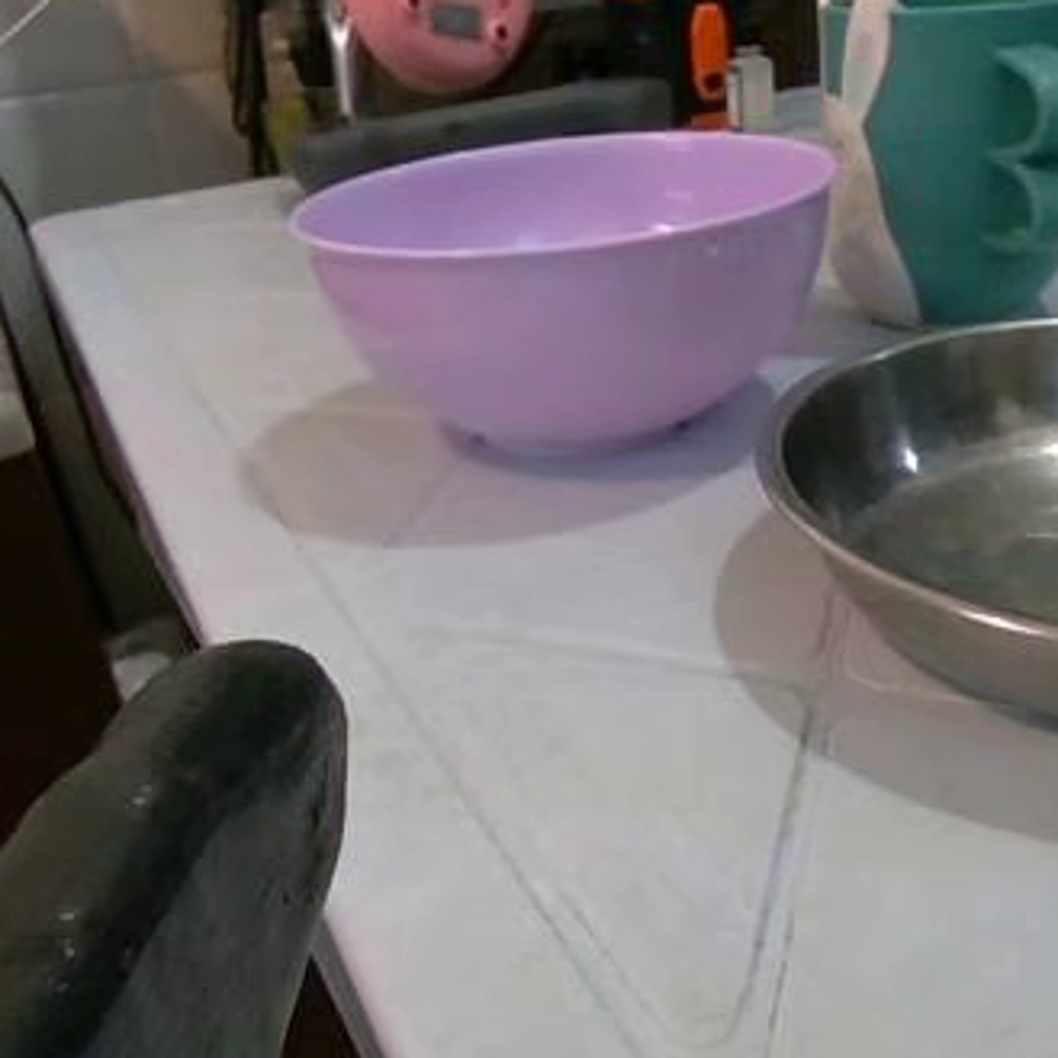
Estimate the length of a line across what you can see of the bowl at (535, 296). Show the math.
Physical size ~ 12.1 cm
Endpoints: (338, 315), (815, 271)
Size in the image = sqrt((815 - 338)**2 + (315 - 271)**2) = 479 px
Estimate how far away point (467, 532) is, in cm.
31.2
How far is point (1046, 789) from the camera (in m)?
0.212
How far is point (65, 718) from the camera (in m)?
0.506
